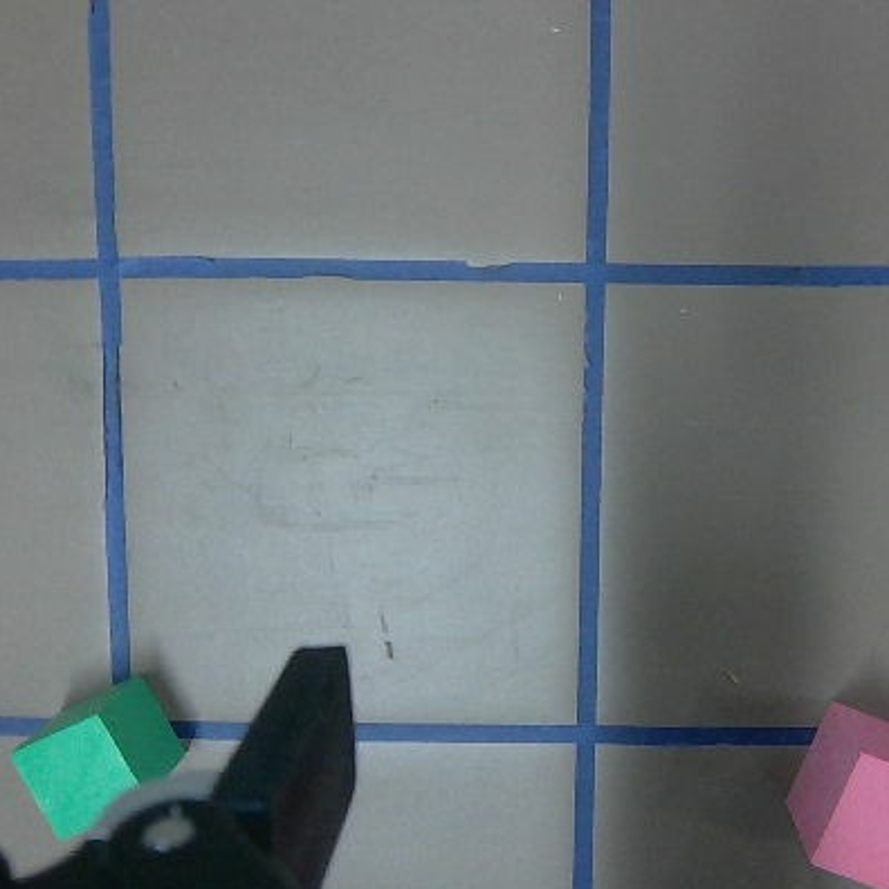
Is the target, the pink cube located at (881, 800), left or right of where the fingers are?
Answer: Right
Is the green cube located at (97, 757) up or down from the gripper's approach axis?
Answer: Down
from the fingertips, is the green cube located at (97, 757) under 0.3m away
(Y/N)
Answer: N
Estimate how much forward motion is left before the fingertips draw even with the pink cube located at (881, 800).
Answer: 288mm
